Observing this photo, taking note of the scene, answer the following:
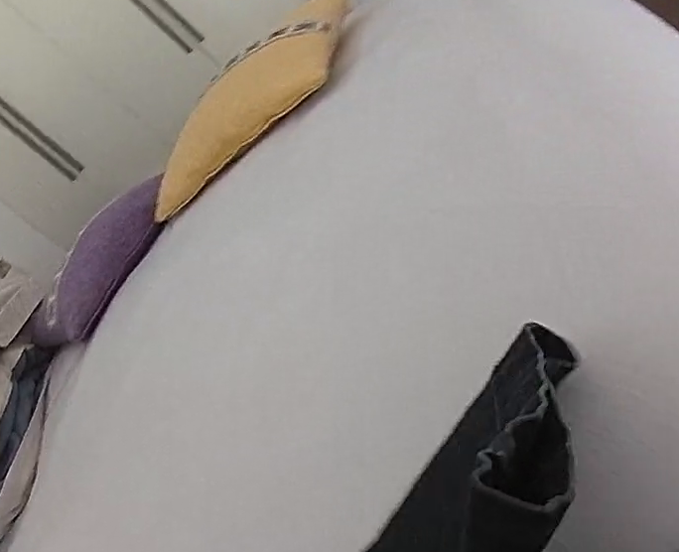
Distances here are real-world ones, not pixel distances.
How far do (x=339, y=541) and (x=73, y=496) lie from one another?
51.5cm

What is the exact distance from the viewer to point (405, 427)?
1.123ft

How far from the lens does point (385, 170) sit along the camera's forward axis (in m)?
0.590

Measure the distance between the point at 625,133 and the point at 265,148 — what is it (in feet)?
2.259

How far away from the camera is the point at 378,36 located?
3.302ft

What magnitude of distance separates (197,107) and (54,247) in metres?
1.902

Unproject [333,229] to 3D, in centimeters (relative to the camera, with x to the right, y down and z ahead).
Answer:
(-0.7, -4.4, 58.5)

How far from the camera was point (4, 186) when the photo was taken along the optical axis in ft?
8.392

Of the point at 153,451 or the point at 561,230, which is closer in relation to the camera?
the point at 561,230

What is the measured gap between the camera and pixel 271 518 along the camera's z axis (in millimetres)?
379

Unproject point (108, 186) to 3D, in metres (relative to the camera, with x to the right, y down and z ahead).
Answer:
(-1.048, -0.451, 2.631)

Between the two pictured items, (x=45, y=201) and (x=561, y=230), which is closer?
(x=561, y=230)

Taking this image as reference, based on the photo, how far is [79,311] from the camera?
110.3cm

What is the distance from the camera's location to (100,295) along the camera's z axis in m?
1.118

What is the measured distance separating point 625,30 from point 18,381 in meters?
1.178

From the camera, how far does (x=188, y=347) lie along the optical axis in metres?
0.669

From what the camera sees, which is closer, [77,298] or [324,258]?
[324,258]

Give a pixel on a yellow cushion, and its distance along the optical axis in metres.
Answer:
(257,102), 1.018 metres
